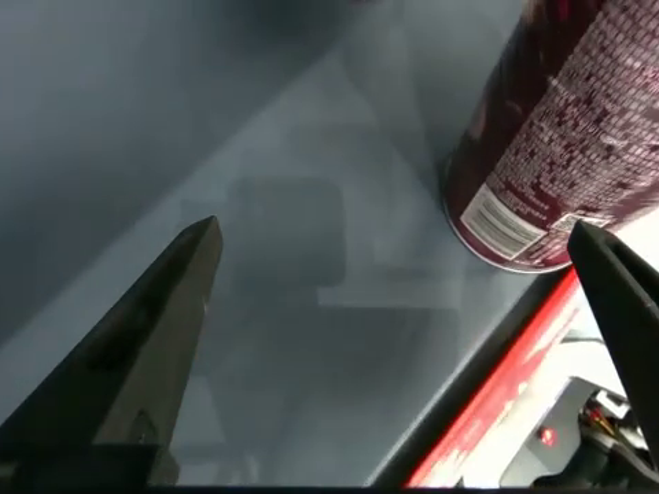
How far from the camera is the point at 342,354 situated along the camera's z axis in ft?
0.560

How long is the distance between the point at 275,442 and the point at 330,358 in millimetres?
35

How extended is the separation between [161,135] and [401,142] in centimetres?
10.7

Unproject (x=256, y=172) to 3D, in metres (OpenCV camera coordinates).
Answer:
(-0.032, -0.032, 0.198)

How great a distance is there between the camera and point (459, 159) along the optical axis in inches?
6.23

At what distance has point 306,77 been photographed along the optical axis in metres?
0.210

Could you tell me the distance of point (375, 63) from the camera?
20.9cm

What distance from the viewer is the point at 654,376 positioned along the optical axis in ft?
0.274

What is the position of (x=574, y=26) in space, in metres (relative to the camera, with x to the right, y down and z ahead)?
(0.048, -0.043, 0.084)

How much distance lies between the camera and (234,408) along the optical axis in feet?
0.553

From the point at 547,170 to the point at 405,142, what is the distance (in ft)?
0.295

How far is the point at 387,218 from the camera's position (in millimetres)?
186

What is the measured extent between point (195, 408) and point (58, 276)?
0.080 m

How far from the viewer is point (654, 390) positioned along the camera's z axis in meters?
0.083

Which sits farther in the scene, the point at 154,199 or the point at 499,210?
the point at 154,199

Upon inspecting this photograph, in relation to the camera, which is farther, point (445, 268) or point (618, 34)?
point (445, 268)

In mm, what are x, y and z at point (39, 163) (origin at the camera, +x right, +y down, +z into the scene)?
(-128, -36, 208)

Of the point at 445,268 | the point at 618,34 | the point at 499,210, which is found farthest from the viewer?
the point at 445,268

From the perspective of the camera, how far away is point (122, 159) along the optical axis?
20.5 centimetres

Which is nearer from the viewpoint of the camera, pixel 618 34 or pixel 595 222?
pixel 618 34

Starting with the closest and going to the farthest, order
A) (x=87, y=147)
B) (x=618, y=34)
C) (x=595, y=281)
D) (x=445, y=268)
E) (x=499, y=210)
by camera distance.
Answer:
(x=618, y=34) → (x=595, y=281) → (x=499, y=210) → (x=445, y=268) → (x=87, y=147)

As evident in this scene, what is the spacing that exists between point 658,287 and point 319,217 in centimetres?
12.5
